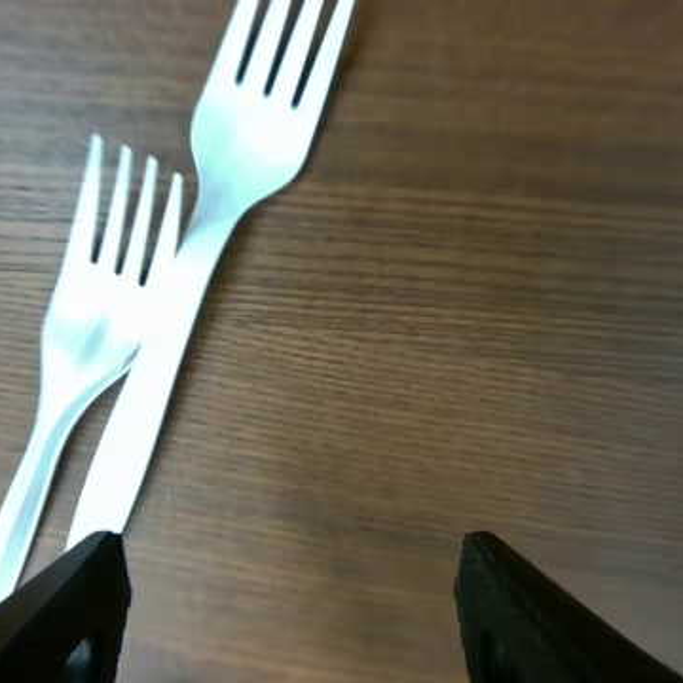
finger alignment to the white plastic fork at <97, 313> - Left 4.9 centimeters and up 1.2 centimeters
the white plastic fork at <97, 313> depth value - 15.3 centimeters
